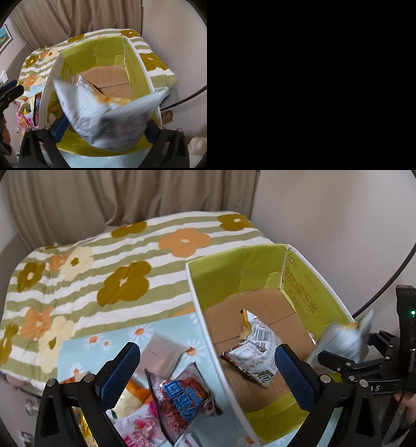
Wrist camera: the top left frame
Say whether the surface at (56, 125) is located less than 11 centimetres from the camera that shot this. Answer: yep
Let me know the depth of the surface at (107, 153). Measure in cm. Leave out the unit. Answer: 9.7
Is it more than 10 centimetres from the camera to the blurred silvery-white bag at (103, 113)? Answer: nope
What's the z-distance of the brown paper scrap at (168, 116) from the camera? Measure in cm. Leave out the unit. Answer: 55.8
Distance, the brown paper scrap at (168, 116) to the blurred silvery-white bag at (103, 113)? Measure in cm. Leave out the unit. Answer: 85.0
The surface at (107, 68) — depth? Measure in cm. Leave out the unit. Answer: 32.2
